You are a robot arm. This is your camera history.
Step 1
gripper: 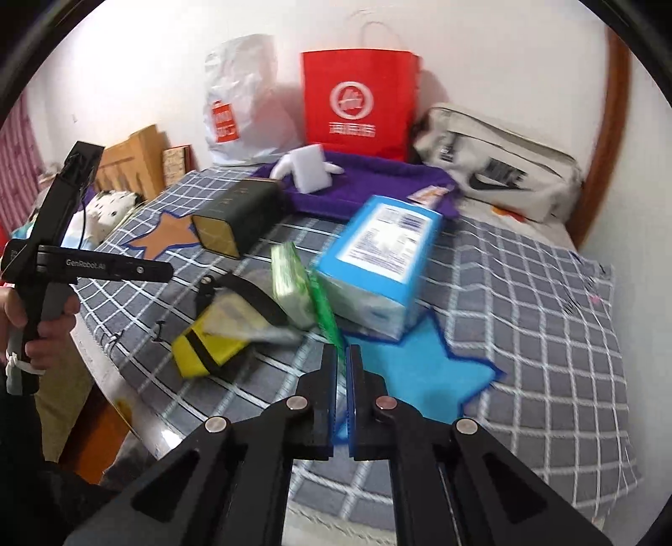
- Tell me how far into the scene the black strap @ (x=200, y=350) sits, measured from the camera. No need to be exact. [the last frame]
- 20 cm.
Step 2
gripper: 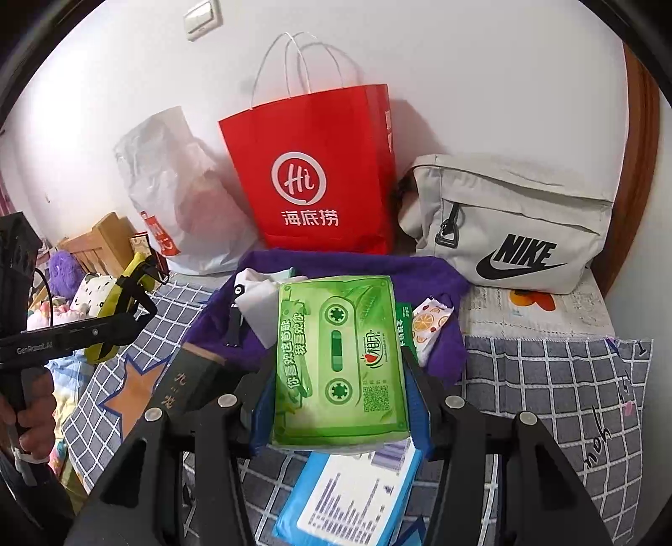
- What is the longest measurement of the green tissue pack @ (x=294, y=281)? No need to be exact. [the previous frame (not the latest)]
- 8 cm.
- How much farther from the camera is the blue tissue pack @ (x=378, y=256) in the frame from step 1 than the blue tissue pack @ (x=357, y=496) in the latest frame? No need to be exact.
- 9 cm.
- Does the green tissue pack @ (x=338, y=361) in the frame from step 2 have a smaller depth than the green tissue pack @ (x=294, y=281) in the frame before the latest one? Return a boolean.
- True
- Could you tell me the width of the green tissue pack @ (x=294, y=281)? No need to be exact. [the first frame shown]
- 3 cm.
